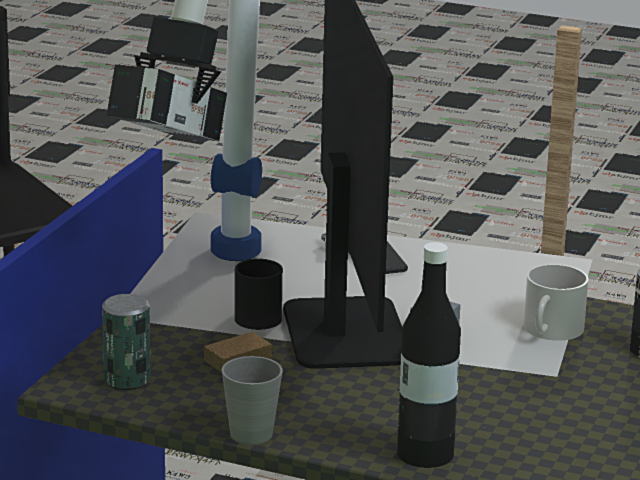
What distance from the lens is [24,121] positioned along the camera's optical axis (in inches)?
254.52

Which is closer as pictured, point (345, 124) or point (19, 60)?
point (345, 124)

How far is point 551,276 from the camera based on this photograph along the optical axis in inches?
120.43

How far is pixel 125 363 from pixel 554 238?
2573mm

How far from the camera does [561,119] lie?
5090mm

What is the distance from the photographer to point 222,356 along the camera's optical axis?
2.88m

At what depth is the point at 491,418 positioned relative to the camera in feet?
9.12

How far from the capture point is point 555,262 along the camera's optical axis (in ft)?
10.71

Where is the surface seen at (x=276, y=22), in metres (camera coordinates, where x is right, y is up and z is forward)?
(-0.162, 0.808, 7.483)

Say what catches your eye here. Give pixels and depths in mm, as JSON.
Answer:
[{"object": "monitor", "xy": [351, 204], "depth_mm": 2884}, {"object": "mug", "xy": [258, 294], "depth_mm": 2990}]

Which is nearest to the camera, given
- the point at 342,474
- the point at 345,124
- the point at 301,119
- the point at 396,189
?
the point at 342,474

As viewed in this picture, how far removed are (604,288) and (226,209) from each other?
2.37 metres

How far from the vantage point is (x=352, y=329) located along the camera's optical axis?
9.841 feet

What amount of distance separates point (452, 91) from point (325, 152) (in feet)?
12.22

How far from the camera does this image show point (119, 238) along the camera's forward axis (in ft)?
10.68

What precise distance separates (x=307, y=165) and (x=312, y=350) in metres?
3.26

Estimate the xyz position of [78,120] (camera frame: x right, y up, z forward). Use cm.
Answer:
(-77.7, 38.5, 648.5)

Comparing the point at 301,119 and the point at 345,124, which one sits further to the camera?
the point at 301,119
